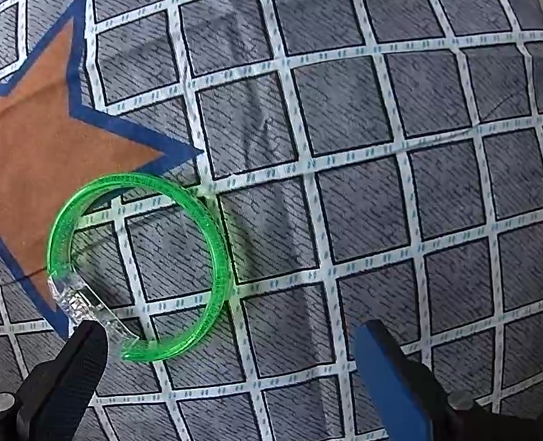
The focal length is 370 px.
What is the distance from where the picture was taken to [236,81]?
142 mm

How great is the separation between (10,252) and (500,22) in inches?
10.29

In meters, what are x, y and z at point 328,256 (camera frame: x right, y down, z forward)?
(0.023, 0.014, 0.147)

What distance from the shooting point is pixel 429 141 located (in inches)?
5.62

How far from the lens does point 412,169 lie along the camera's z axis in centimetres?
14.4

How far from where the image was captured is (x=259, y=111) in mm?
142

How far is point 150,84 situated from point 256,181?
0.198 ft

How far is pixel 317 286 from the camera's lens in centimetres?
14.8

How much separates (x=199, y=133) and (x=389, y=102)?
0.254ft

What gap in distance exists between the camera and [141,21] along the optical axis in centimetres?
14.0

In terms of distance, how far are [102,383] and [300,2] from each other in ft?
0.634

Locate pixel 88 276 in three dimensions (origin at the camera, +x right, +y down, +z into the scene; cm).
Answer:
(-8.0, 2.5, 14.9)

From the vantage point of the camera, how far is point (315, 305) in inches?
5.84

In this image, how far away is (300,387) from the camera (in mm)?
151

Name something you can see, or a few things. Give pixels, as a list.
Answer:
- green plastic bangle [143,269]
